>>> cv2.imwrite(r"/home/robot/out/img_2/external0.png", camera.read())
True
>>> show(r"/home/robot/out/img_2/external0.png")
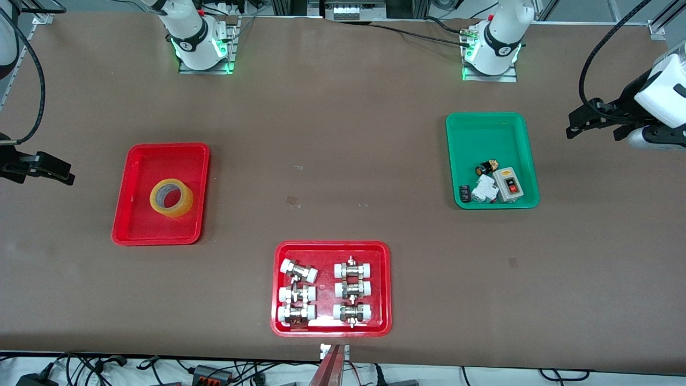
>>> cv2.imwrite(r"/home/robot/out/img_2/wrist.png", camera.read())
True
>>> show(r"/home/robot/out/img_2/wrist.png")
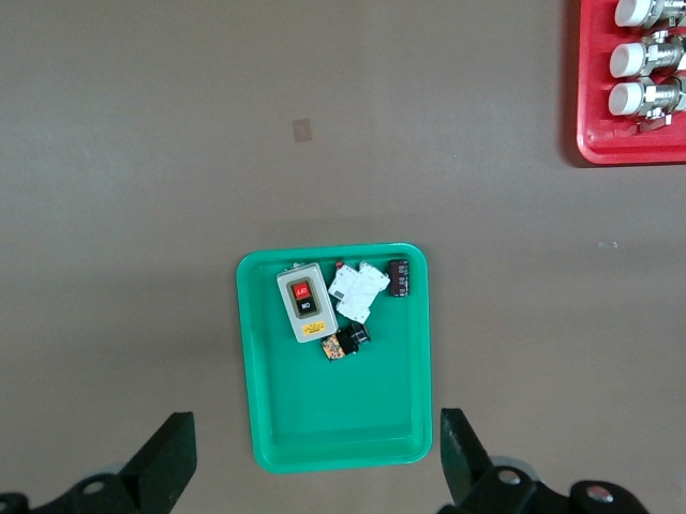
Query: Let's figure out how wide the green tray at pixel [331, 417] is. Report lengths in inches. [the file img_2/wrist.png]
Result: 10.4 inches
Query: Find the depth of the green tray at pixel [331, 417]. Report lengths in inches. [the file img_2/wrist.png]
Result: 24.8 inches
